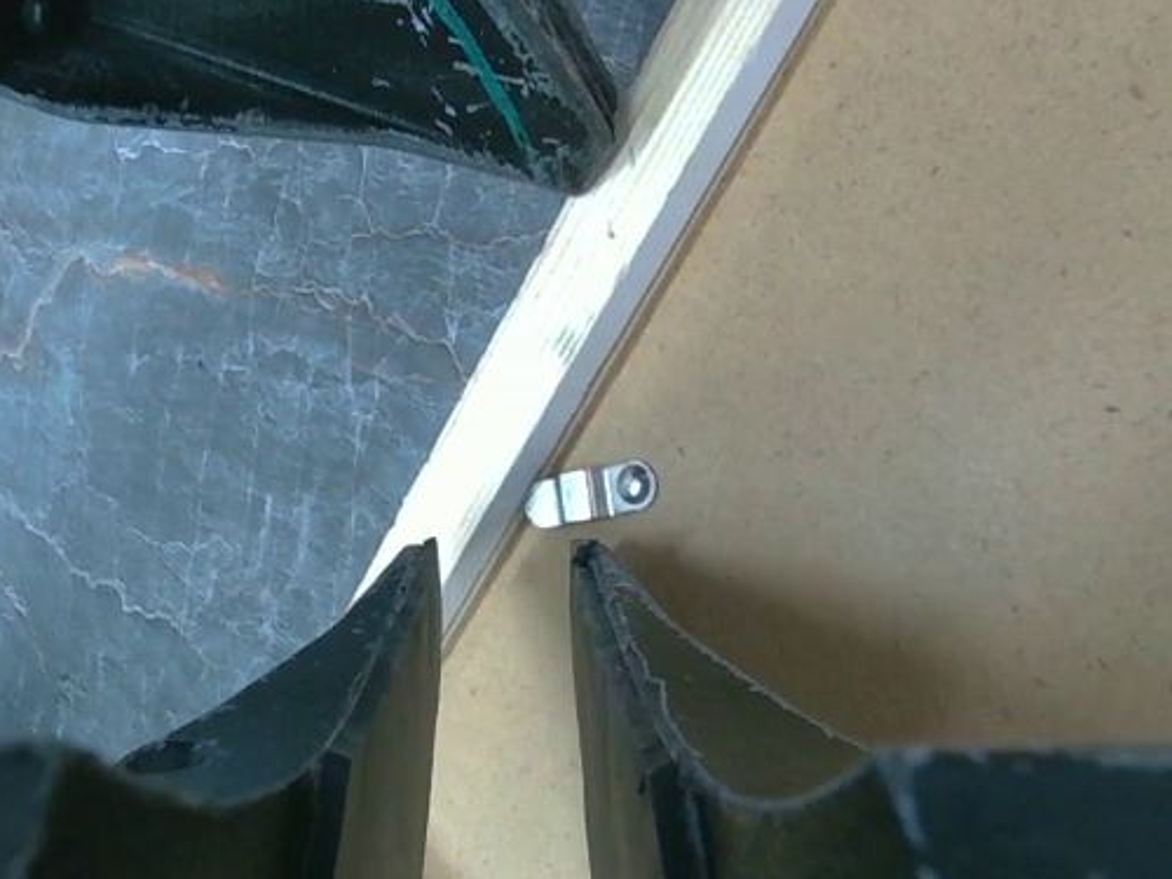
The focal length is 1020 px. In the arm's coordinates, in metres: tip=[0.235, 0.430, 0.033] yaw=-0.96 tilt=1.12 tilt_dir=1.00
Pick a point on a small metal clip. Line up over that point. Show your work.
Small metal clip: at (598, 493)
Spot straight below the gripper: (555, 564)
Gap right in the image ≈ 0.009 m
Gap up in the image ≈ 0.011 m
Image right, in the arm's axes = (cos(yaw), sin(yaw)) = (cos(-0.96), sin(-0.96)) = (0.574, -0.819)
Image up, in the arm's axes = (-sin(yaw), cos(yaw)) = (0.819, 0.574)
Move = gap right * image right + gap up * image up = 0.009 * (0.574, -0.819) + 0.011 * (0.819, 0.574) = (0.014, -0.001) m
Goal = tip + move = (0.235, 0.430) + (0.014, -0.001) = (0.249, 0.429) m
Length of the move = sqrt(0.014^2 + (-0.001)^2) = 0.014 m
Already lined up (within 0.02 m)? 0.014 < 0.02, so yes
